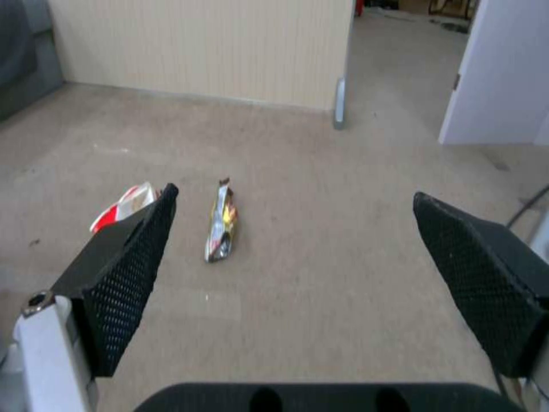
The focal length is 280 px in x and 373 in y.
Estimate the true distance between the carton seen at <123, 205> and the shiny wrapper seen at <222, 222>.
~0.227 m

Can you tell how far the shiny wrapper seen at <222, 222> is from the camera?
~0.670 m

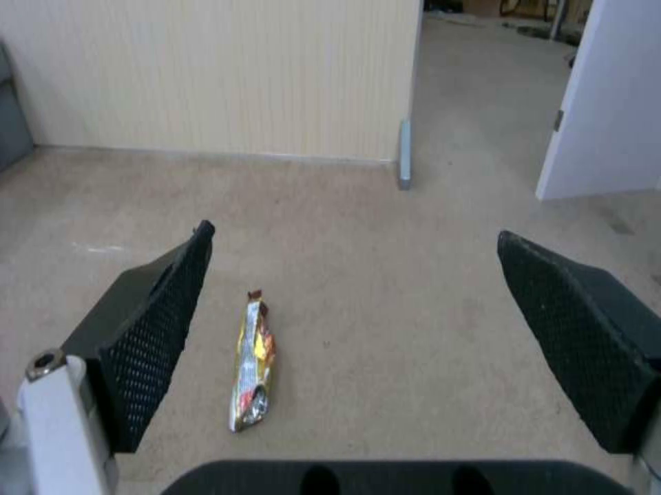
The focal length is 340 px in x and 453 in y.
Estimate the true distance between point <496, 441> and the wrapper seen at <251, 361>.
~0.391 m

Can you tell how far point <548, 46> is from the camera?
~2.508 m

